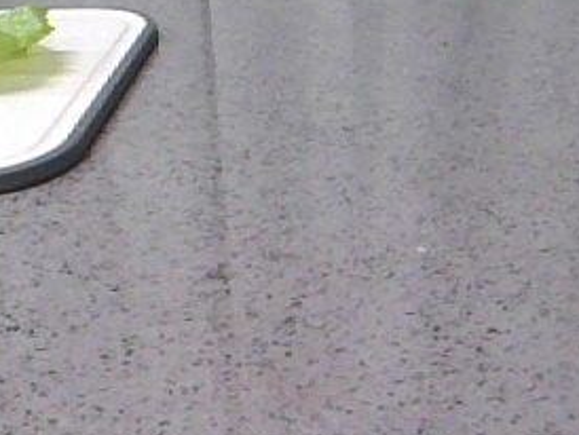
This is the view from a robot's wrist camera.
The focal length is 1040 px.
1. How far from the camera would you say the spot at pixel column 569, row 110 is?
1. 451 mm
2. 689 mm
1. 451 mm
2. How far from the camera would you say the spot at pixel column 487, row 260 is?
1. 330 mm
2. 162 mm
1. 330 mm
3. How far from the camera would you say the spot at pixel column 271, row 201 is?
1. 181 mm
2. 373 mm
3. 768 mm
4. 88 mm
2. 373 mm
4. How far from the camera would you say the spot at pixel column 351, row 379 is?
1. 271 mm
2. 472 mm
1. 271 mm
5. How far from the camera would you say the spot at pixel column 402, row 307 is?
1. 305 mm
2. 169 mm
1. 305 mm
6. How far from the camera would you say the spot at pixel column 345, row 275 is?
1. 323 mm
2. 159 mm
1. 323 mm
